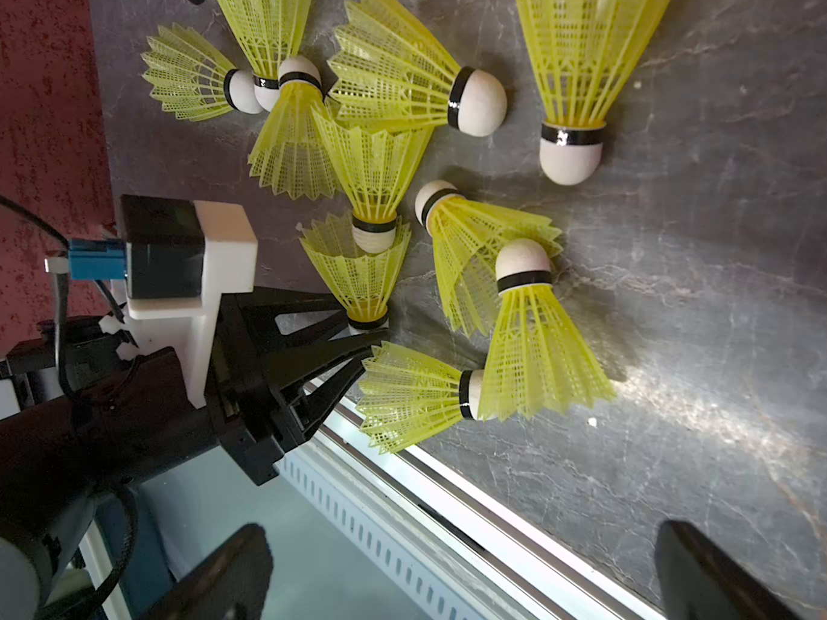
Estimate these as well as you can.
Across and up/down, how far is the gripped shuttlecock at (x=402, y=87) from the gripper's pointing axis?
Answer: left: 1.2 inches and up: 3.7 inches
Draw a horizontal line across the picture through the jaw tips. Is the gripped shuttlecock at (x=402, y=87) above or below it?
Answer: above
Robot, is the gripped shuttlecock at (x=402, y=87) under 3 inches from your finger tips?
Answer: no
